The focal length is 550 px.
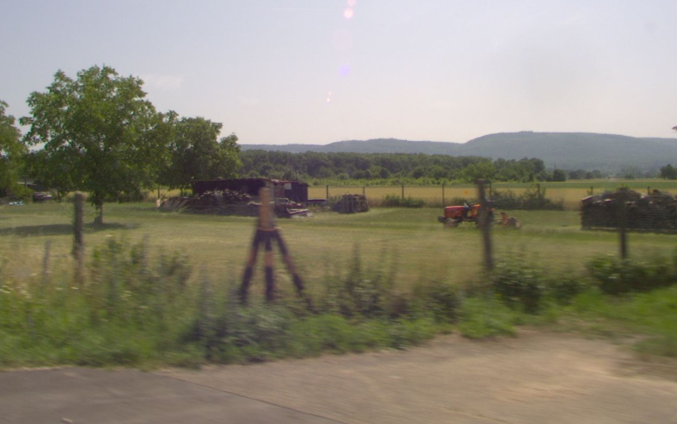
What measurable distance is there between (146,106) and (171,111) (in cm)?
294

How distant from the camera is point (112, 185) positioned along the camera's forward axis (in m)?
30.1

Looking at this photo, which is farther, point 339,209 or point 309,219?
point 339,209

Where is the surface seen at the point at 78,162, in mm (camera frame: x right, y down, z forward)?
(-14129, -2574, 28757)

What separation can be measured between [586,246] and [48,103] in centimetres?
2728

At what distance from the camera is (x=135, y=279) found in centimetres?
651

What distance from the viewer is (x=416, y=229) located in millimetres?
25887

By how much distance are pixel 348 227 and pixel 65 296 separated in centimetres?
2211

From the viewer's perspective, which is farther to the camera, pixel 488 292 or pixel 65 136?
pixel 65 136

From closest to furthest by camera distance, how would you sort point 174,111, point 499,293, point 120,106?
point 499,293
point 120,106
point 174,111

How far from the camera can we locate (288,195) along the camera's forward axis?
41.0 meters

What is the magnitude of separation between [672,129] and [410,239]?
235 ft

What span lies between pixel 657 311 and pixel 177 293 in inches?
293

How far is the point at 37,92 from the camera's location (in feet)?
95.7

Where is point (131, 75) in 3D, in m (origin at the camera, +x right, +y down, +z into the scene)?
(-11.30, -7.12, 29.01)

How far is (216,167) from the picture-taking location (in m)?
47.3

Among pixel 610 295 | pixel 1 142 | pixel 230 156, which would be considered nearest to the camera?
pixel 610 295

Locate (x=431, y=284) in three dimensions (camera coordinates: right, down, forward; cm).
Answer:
(133, 100, 818)

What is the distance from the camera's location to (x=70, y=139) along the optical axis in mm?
28537

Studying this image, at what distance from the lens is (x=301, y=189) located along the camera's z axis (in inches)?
1671

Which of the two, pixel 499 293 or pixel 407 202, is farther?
pixel 407 202

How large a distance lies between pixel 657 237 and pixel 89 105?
84.9ft

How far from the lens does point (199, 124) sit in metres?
46.5
